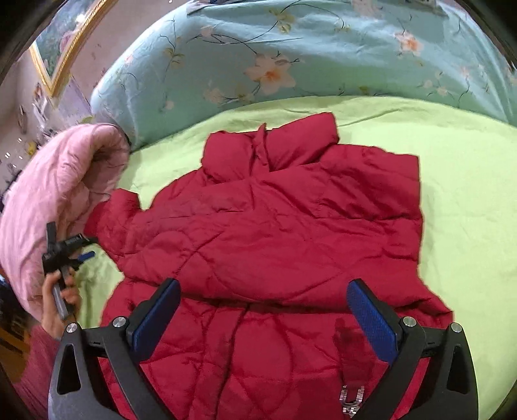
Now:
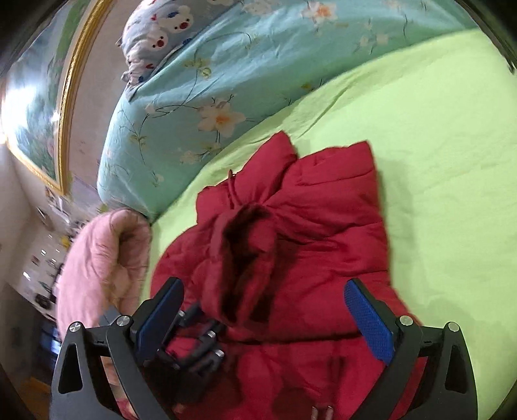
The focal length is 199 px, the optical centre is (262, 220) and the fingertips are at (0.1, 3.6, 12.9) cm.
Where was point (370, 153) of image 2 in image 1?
[418, 167]
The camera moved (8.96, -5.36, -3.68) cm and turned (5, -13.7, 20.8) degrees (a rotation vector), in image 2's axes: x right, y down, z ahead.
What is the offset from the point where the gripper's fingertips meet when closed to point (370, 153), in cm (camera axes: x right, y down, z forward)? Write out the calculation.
Same point in image 1: (418, 167)
Lens distortion: too large to triangulate
Estimated depth ~ 18.1 cm
Right of the camera ~ 11.6 cm
Down from the camera ~ -7.2 cm
From the fingertips = (right, down, depth) - fingertips = (11.6, -7.2, 18.1) - (0.1, 3.6, 12.9) = (11.5, -10.8, 5.2) cm
Between the fingers? no
